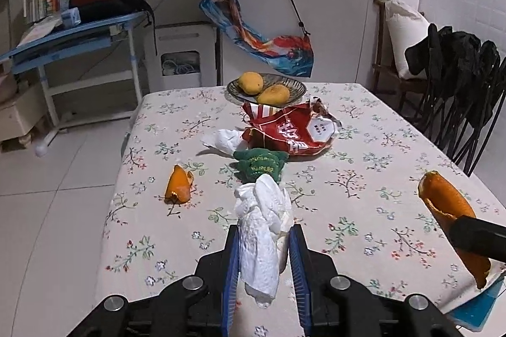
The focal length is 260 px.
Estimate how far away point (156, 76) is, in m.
1.187
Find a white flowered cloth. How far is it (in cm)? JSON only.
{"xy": [359, 210], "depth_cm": 27.2}
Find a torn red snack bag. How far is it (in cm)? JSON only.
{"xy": [302, 129], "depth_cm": 34.4}
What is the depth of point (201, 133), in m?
0.384
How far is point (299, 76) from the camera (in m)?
1.289
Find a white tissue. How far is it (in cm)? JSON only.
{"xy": [226, 141], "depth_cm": 33.2}
